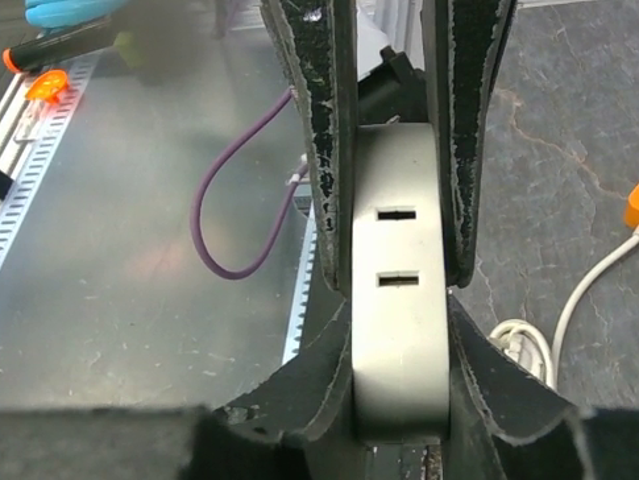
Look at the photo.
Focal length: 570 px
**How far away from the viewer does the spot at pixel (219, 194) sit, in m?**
I'd estimate 0.622 meters.

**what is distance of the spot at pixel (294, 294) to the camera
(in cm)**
The camera is 53.0 centimeters from the spot at pixel (294, 294).

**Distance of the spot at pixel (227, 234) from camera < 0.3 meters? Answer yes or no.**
No.

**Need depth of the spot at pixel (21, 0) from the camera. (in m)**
Roughly 2.718 meters.

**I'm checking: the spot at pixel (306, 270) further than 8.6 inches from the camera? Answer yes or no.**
Yes.

